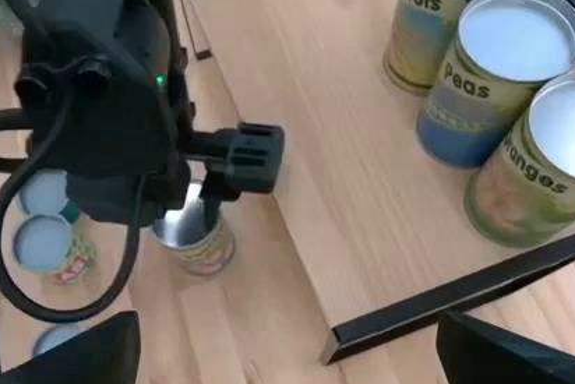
### left or right to line up w/ the teal carrot can located at (426, 17)?
right

### How far forward must the end effector still travel before its fingertips come level with the teal carrot can located at (426, 17) (millimetres)? No need to be exact. Leave out the unit.
234

### To point directly at the teal carrot can located at (426, 17), which way does the arm need to shift in the wrist camera view, upward or downward?
up

